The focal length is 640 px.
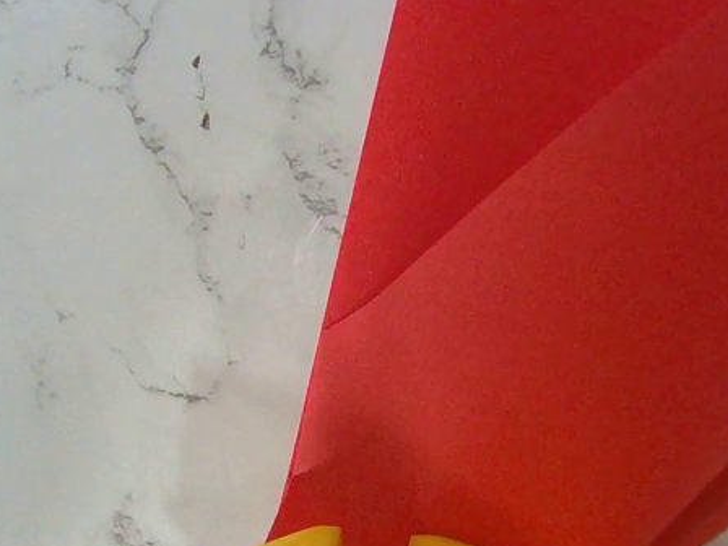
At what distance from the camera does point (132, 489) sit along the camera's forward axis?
129 millimetres

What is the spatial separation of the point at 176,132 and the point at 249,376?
0.045m

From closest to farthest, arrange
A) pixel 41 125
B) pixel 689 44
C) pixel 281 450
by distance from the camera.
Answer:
pixel 689 44 < pixel 281 450 < pixel 41 125

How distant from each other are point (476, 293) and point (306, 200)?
0.035 meters

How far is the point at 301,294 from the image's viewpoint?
10.1 centimetres

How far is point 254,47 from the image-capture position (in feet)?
0.342

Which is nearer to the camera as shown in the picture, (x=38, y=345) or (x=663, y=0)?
(x=663, y=0)

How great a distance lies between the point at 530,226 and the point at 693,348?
0.021 meters

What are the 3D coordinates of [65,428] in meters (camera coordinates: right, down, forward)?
(-0.067, 0.035, 0.142)

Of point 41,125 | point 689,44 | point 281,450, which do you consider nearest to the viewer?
point 689,44

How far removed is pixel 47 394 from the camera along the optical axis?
14.6 centimetres

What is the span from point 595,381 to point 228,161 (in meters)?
0.070

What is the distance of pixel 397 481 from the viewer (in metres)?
0.085

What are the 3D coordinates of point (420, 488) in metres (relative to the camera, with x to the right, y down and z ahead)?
(0.007, 0.028, 0.083)

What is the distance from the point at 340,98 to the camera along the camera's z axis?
95mm

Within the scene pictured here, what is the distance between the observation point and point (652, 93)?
0.208ft

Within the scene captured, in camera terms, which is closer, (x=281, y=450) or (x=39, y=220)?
(x=281, y=450)

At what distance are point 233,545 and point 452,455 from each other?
0.055m

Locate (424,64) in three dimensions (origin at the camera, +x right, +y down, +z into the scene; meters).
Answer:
(0.008, -0.026, 0.080)

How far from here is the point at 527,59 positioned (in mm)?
72

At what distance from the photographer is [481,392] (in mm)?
76

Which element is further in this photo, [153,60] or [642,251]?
[153,60]

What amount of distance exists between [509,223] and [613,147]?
0.045ft
